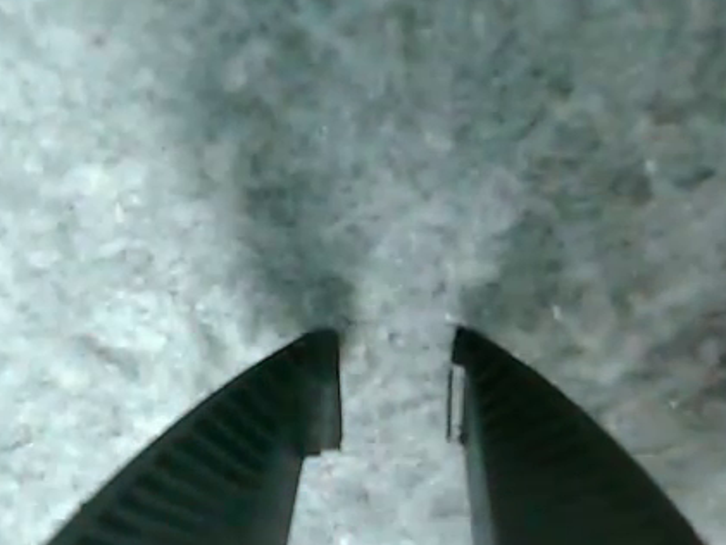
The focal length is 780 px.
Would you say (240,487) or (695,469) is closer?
(240,487)

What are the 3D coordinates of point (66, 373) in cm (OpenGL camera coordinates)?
(-4.6, -1.5, -12.4)

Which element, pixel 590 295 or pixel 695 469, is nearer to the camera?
pixel 590 295

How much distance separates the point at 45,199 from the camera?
98 millimetres

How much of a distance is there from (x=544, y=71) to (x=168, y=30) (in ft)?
0.137

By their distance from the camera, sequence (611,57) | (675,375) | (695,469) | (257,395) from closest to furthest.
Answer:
(611,57) < (257,395) < (675,375) < (695,469)

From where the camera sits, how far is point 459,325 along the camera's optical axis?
11.8 cm

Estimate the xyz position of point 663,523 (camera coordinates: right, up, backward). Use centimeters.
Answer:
(3.2, -2.7, -8.4)

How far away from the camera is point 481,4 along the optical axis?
8.1 cm

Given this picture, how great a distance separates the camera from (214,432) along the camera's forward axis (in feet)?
0.338

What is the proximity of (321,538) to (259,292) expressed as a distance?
0.245 ft

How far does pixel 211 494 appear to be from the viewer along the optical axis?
0.095 meters

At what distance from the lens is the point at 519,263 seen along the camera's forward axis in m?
0.109

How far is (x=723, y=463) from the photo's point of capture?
0.491ft

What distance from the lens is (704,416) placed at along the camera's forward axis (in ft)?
0.454

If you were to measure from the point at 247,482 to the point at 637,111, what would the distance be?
65 millimetres

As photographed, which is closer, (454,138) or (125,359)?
(454,138)

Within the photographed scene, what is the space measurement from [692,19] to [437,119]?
0.030 m

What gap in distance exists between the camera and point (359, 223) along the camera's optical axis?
4.06 inches

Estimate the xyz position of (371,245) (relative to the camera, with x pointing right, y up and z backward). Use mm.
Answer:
(1, 4, -106)

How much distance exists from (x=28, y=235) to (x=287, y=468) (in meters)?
0.046

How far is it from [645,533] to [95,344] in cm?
8.0

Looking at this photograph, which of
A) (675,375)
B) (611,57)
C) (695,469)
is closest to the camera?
(611,57)
